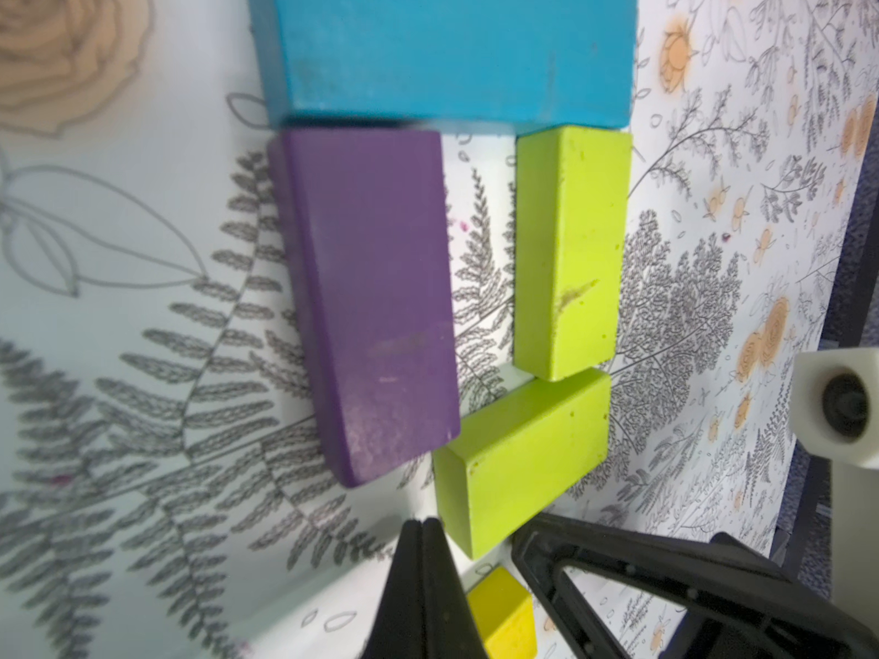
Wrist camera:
Operator: Judging by the image, how wide do you think the lime block seen at column 568, row 249 is (cm)? Number only.
Robot: 3.1
Operator: Using depth, how far is the purple block seen at column 373, row 300 from the long teal block seen at column 448, row 53 (cm)? Number only.
Robot: 4.3
Operator: Tell me the distance from the viewpoint to the lime block seen at column 568, row 249. Answer in cm. Number only.
Robot: 9.3
